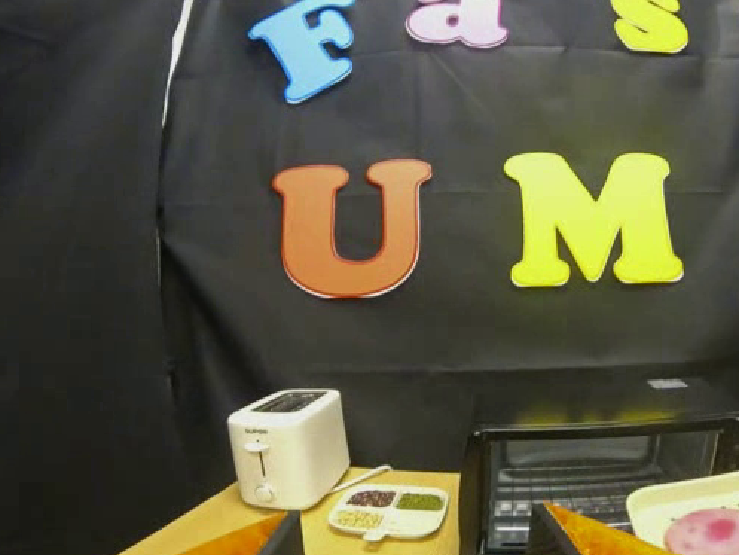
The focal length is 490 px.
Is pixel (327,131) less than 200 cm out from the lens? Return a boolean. true
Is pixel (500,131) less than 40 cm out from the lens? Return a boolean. false
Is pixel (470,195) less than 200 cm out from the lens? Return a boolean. true
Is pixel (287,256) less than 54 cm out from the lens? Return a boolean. false
